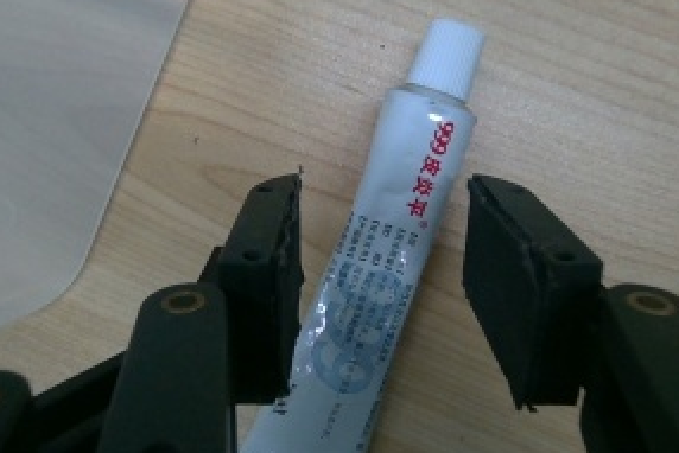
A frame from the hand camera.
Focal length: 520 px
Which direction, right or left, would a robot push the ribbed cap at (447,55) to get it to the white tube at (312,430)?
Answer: Left
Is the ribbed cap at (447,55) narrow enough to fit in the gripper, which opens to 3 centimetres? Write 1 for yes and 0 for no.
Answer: 1
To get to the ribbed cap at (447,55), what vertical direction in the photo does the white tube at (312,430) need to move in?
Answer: Up
